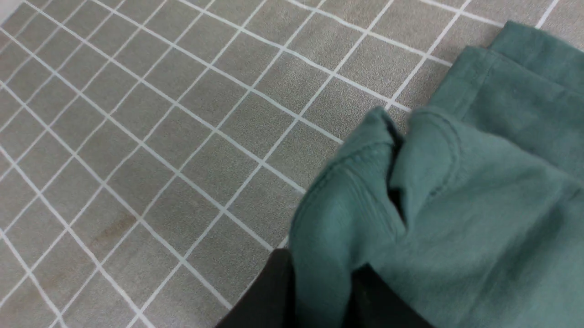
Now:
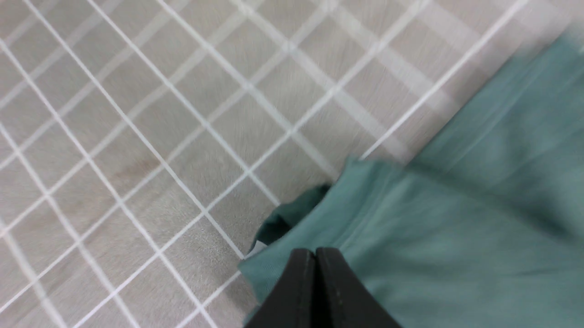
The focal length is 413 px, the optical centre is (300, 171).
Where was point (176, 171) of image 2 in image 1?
[151, 223]
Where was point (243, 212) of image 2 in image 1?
[222, 253]
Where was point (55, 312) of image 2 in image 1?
out of view
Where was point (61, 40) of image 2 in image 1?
[40, 121]
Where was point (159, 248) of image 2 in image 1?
[139, 309]
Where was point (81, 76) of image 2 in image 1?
[59, 150]
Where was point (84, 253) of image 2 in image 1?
[66, 326]
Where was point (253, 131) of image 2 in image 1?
[224, 169]
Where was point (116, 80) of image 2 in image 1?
[90, 148]
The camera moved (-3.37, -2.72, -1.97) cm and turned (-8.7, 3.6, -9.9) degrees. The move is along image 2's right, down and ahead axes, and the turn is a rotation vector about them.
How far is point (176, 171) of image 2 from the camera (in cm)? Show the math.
Same point in image 1: (151, 223)
Lens distortion: small
Without the rotation = (151, 223) rotated by (8.7, -3.6, 9.9) degrees = (120, 132)
Disparity in x = 120 − 176 = -56 px
Pixels from centre = 120 − 300 = -180 px
Depth = (focal length × move right − pixels from centre × move ahead) ÷ disparity = (413 × (-3.37) − (-180) × (-1.97)) ÷ (-56) = (-1391.81 − 354.6) ÷ (-56) = -1746.41 ÷ (-56) = 31.2 cm
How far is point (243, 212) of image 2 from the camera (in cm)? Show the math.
Same point in image 1: (222, 253)
Lens distortion: small
Without the rotation = (222, 253) rotated by (8.7, -3.6, 9.9) degrees = (189, 174)
Disparity in x = 189 − 243 = -54 px
Pixels from centre = 189 − 300 = -111 px
Depth = (focal length × move right − pixels from centre × move ahead) ÷ disparity = (413 × (-3.37) − (-111) × (-1.97)) ÷ (-54) = (-1391.81 − 218.67) ÷ (-54) = -1610.48 ÷ (-54) = 29.8 cm
